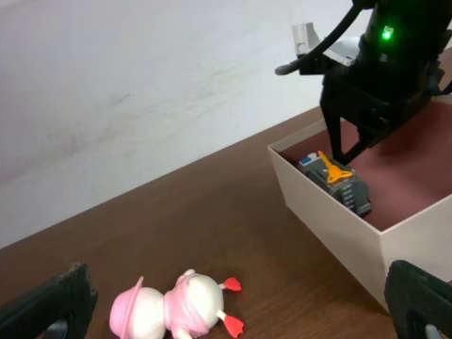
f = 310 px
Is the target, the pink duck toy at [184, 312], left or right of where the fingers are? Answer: left
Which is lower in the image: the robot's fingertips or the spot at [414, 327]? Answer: the spot at [414, 327]
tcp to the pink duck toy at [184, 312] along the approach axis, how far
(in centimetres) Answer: approx. 11.6 centimetres
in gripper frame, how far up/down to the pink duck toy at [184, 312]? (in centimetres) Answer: down 15.9 centimetres
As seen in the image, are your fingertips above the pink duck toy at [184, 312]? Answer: yes
